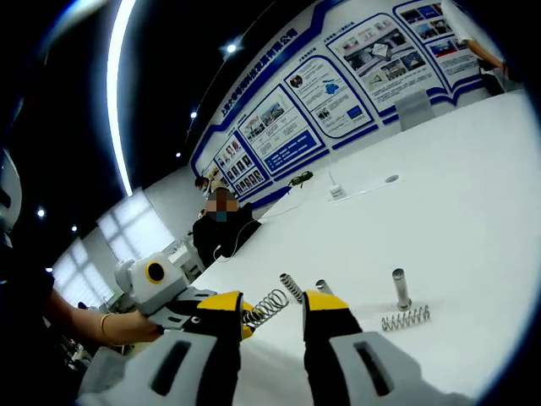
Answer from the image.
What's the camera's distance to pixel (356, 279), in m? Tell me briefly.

In this image, the depth of pixel (356, 279) is roughly 0.218m.

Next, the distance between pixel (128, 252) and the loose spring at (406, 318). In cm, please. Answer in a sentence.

As the crow flies, pixel (128, 252) to the loose spring at (406, 318) is 491.4cm.

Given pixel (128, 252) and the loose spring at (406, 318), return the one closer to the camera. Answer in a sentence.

Looking at pixel (128, 252) and the loose spring at (406, 318), what sits nearer the lens is the loose spring at (406, 318).

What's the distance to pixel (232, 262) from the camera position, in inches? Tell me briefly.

The estimated depth of pixel (232, 262) from the camera is 23.6in.

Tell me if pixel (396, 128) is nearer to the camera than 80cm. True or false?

False.

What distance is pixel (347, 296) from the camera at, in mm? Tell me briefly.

Pixel (347, 296) is at a depth of 202mm.

